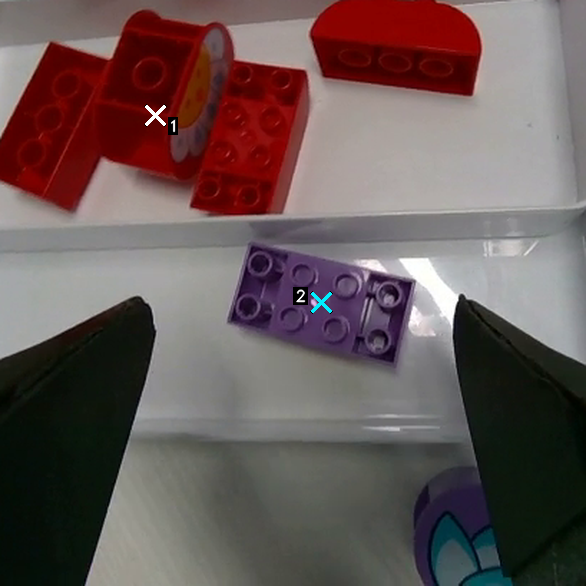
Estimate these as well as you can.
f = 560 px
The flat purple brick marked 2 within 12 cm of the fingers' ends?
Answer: yep
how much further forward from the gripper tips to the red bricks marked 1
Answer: 8.1 cm along the approach axis.
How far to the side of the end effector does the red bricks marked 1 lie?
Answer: It comes to 5.5 cm left.
